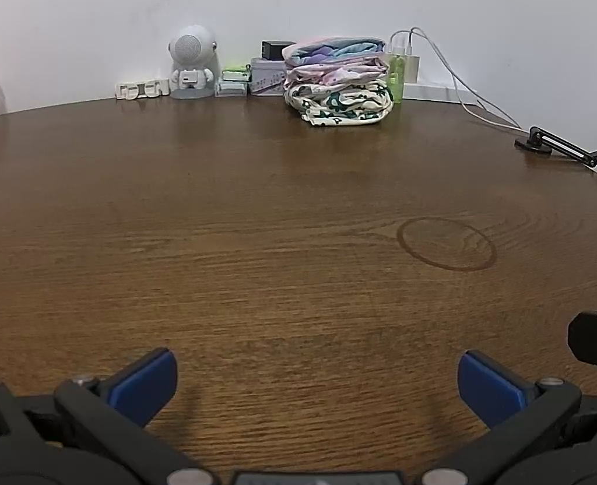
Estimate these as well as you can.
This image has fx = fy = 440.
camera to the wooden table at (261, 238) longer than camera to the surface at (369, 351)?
Yes

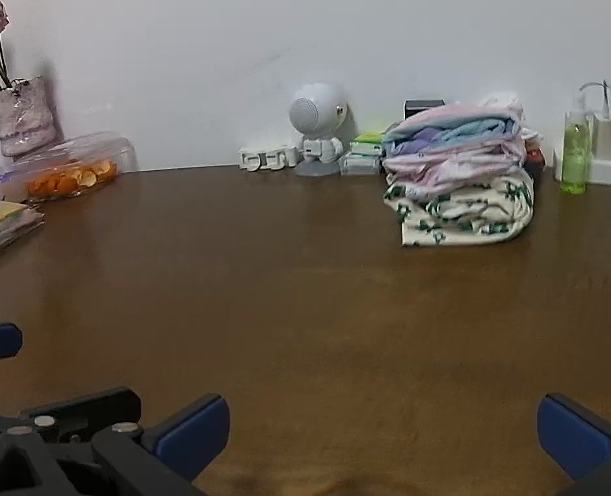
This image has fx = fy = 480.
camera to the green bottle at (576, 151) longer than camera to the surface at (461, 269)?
Yes

